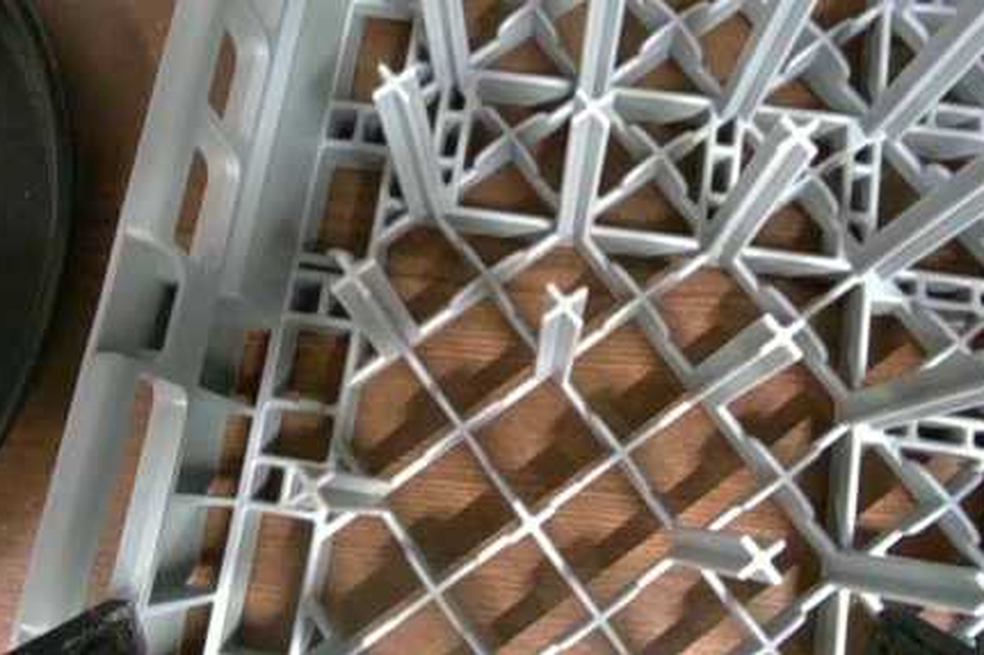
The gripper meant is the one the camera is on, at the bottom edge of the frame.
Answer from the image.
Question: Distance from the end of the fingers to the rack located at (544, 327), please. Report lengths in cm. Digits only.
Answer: 10.3

